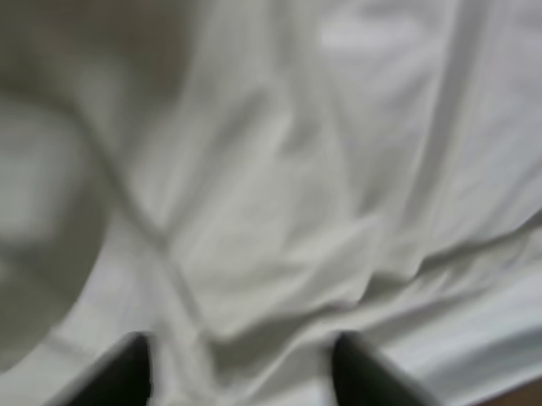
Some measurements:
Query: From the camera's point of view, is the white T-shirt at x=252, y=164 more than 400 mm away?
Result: No
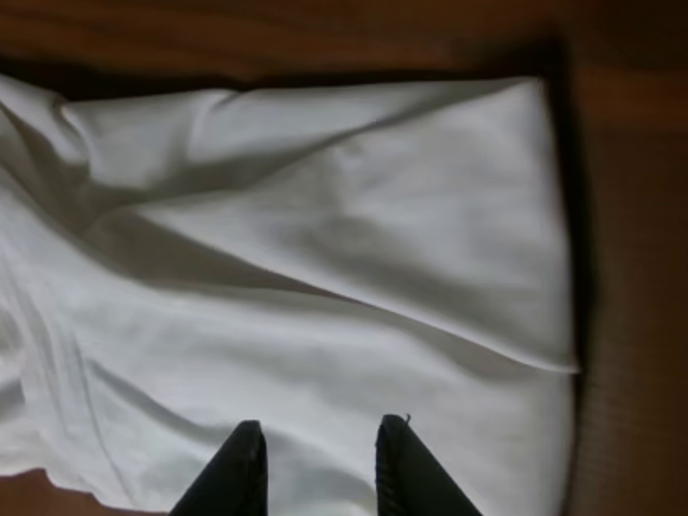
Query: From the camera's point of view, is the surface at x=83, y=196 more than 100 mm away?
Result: Yes
